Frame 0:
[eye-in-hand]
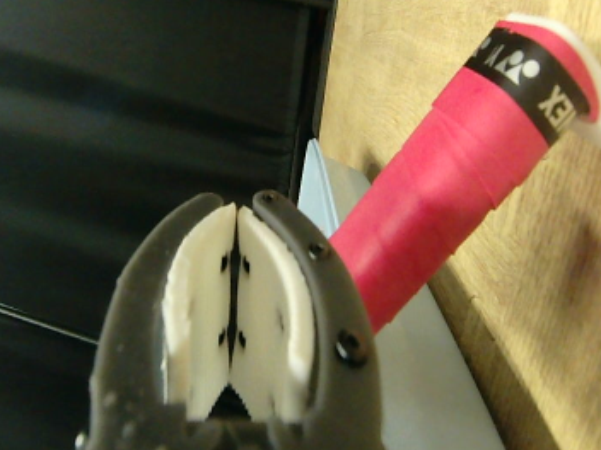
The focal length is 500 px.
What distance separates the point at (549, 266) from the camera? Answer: Close to 143 millimetres.
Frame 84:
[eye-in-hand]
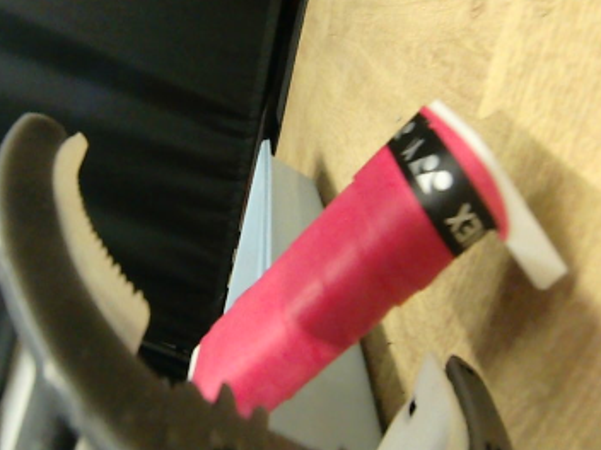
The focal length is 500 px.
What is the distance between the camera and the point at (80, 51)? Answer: The point at (80, 51) sits about 589 millimetres away.
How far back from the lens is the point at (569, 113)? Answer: 110 millimetres.
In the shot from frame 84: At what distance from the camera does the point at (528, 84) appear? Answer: That's 125 millimetres.
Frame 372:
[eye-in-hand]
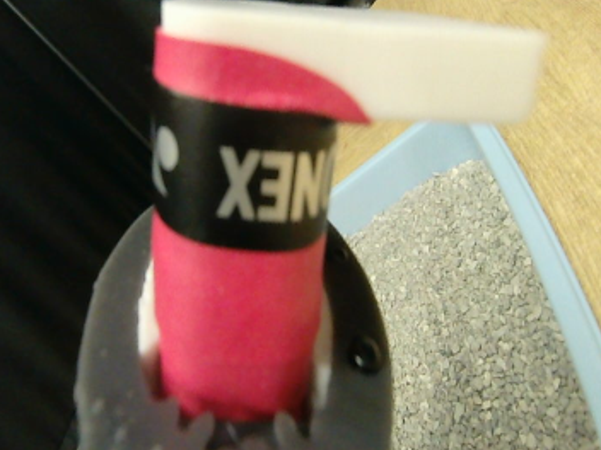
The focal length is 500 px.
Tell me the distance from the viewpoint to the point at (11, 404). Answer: Depth: 458 millimetres.
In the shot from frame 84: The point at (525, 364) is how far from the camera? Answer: Roughly 117 millimetres.
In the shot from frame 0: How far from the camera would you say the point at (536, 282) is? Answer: The point at (536, 282) sits about 149 millimetres away.
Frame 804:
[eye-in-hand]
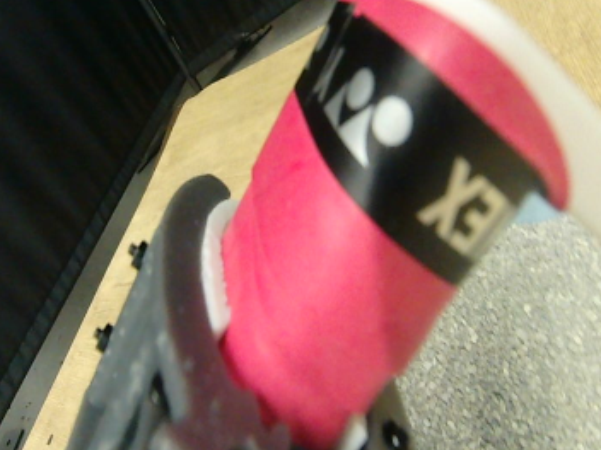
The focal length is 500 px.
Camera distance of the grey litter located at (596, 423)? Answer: That's 207 millimetres.
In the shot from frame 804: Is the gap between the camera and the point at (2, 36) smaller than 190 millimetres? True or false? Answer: false
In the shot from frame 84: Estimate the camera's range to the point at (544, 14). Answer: Roughly 122 millimetres.
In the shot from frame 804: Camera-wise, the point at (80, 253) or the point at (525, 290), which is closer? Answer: The point at (525, 290) is closer to the camera.
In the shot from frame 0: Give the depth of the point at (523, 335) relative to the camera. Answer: Roughly 155 millimetres.
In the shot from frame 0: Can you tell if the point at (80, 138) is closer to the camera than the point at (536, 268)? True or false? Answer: false
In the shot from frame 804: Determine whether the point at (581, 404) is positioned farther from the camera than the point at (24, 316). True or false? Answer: false
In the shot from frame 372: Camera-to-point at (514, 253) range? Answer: Roughly 196 millimetres.
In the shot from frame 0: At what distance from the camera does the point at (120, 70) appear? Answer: Roughly 625 millimetres from the viewpoint.
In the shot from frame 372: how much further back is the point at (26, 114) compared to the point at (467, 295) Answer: Around 300 millimetres, I think.
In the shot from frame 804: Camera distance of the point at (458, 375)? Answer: Looks like 239 millimetres.
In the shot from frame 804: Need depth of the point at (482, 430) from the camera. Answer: The point at (482, 430) sits about 226 millimetres away.
